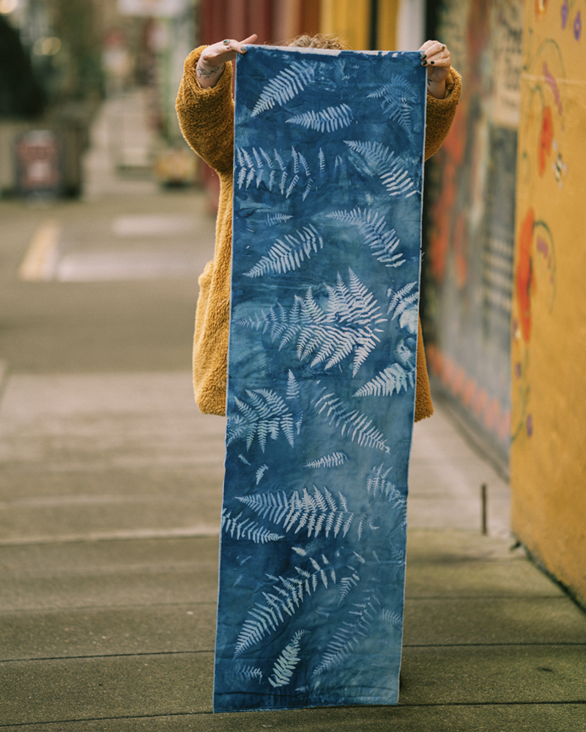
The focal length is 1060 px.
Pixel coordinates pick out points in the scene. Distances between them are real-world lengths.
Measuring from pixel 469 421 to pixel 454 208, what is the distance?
131 cm

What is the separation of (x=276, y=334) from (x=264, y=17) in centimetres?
1064

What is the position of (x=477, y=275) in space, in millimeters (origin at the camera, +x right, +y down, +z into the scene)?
(1045, -513, 5996)

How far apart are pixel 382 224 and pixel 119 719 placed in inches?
62.8

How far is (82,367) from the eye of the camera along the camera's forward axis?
7473 millimetres

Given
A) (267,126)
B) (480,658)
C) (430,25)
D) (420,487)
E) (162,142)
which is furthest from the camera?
(162,142)

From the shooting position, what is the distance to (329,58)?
2805 mm

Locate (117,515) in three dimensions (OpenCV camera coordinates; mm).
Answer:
(-795, 679, 4793)

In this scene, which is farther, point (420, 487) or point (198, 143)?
point (420, 487)

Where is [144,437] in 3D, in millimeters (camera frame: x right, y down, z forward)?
(-838, 403, 5973)

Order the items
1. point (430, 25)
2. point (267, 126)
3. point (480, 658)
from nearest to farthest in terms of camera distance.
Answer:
point (267, 126) → point (480, 658) → point (430, 25)

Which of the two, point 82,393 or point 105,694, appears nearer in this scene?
point 105,694

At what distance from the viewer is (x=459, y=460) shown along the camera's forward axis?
5.61 meters

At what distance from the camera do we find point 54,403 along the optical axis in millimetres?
6594

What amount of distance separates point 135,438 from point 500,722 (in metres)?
3.32

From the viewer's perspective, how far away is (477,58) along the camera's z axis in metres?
5.87

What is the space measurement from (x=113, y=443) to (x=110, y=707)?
2.83 m

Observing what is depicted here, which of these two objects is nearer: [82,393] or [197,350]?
[197,350]

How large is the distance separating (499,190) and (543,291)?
1.65 m

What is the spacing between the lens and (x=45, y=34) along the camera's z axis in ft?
123

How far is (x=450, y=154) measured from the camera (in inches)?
255

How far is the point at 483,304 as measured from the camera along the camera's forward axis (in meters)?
5.89

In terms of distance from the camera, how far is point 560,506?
389 centimetres
